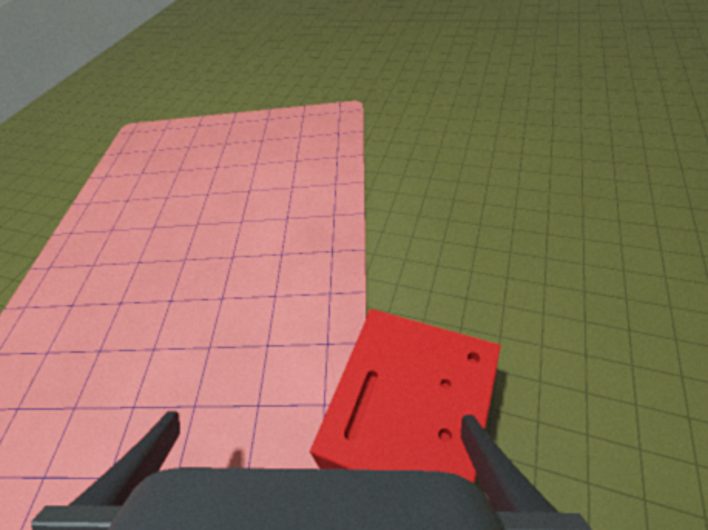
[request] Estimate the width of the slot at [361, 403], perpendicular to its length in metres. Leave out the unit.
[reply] 0.005
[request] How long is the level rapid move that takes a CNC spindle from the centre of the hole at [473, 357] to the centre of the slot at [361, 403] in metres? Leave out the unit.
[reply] 0.051
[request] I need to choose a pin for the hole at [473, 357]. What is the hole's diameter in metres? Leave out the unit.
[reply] 0.005
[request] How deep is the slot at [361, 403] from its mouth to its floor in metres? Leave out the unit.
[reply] 0.006
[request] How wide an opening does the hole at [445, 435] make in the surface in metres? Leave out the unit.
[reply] 0.005
